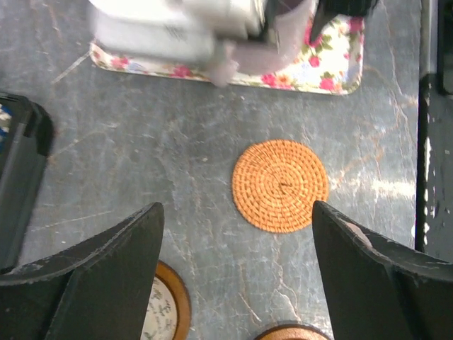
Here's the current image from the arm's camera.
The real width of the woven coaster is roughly 10.0 centimetres.
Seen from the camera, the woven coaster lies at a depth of 31.5 centimetres.
